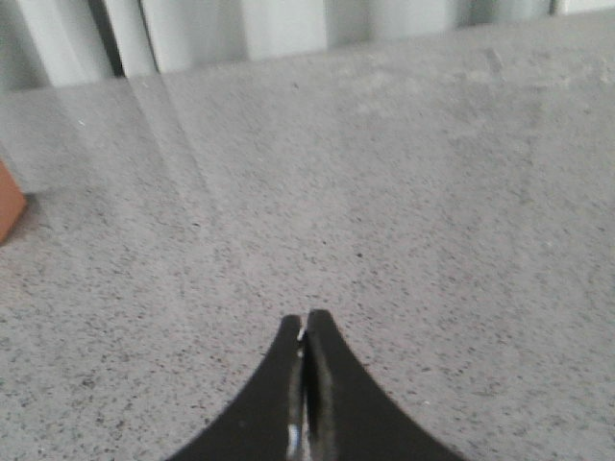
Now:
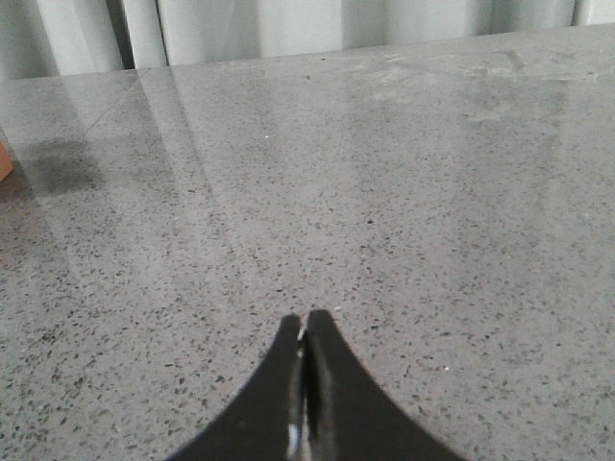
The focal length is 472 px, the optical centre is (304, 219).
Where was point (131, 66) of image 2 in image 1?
[120, 72]
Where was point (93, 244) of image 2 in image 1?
[113, 285]
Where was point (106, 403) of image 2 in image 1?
[146, 445]
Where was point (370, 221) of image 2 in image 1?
[359, 254]
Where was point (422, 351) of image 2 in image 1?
[406, 386]
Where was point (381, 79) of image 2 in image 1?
[365, 86]
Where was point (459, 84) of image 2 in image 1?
[440, 93]
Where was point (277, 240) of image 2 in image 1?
[277, 276]
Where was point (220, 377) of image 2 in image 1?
hidden
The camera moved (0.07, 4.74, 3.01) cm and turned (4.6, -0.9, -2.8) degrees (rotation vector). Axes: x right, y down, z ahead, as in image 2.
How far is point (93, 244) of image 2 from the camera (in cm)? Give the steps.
Match in image 1: (113, 285)
Lens distortion: small
Corrected for the turn = (113, 285) rotated by (-4.6, 0.9, 2.8) degrees = (115, 314)
Parallax in y = 314 - 244 = 70 px
Pixels from centre = 314 - 219 = 95 px
Depth = (focal length · move down - pixels from centre · move ahead) / parallax = (472 · 4.74 - 95 · 3.01) / 70 = (2237.28 - 285.95) / 70 = 1951.33 / 70 = 27.9 cm
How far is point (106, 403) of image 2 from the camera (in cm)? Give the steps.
Match in image 1: (146, 445)
Lens distortion: small
Corrected for the turn = (146, 445) rotated by (-4.6, 0.9, 2.8) degrees = (136, 484)
Parallax in y = 484 - 403 = 81 px
Pixels from centre = 484 - 219 = 265 px
Depth = (focal length · move down - pixels from centre · move ahead) / parallax = (472 · 4.74 - 265 · 3.01) / 81 = (2237.28 - 797.65) / 81 = 1439.63 / 81 = 17.8 cm
